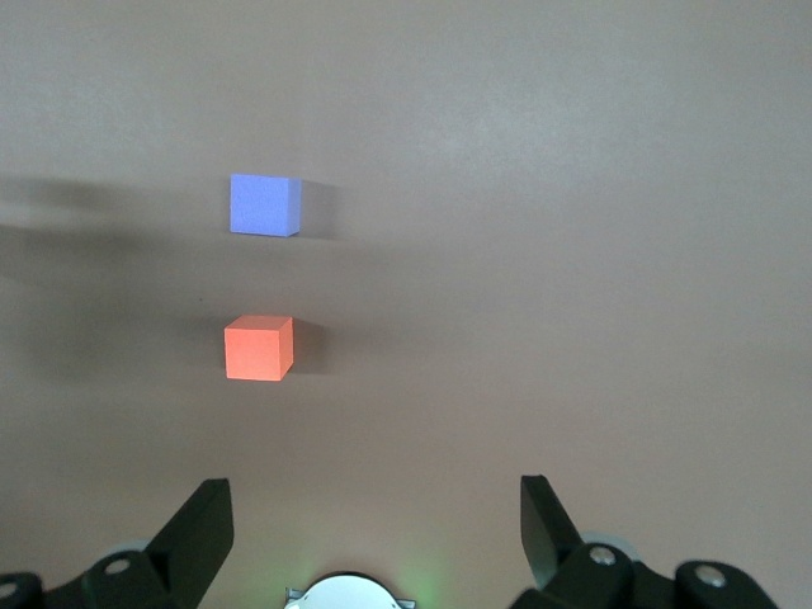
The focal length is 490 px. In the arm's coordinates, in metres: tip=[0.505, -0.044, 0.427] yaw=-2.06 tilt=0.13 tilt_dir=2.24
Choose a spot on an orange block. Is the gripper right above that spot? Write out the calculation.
Orange block: pixel (258, 348)
Spot straight below the gripper: (414, 272)
Offset right in the picture ≈ -0.173 m
Offset up in the picture ≈ -0.073 m
Picture right, in the arm's axes = (cos(yaw), sin(yaw)) = (cos(-2.06), sin(-2.06)) = (-0.470, -0.883)
Picture up, in the arm's axes = (-sin(yaw), cos(yaw)) = (0.883, -0.470)
Move = offset right * picture right + offset up * picture up = -0.173 * (-0.470, -0.883) + (-0.073) * (0.883, -0.470) = (0.017, 0.187) m
Goal = tip + move = (0.505, -0.044) + (0.017, 0.187) = (0.522, 0.143) m
Distance to move = sqrt(0.017^2 + 0.187^2) = 0.188 m
Lined up (within 0.02 m)? 0.188 >= 0.02, so no
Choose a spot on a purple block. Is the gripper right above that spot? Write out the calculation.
Purple block: pixel (263, 204)
Spot straight below the gripper: (414, 272)
Offset right in the picture ≈ -0.153 m
Offset up in the picture ≈ 0.083 m
Picture right, in the arm's axes = (cos(yaw), sin(yaw)) = (cos(-2.06), sin(-2.06)) = (-0.470, -0.883)
Picture up, in the arm's axes = (-sin(yaw), cos(yaw)) = (0.883, -0.470)
Move = offset right * picture right + offset up * picture up = -0.153 * (-0.470, -0.883) + 0.083 * (0.883, -0.470) = (0.145, 0.096) m
Goal = tip + move = (0.505, -0.044) + (0.145, 0.096) = (0.650, 0.052) m
Distance to move = sqrt(0.145^2 + 0.096^2) = 0.174 m
Lined up (within 0.02 m)? 0.174 >= 0.02, so no
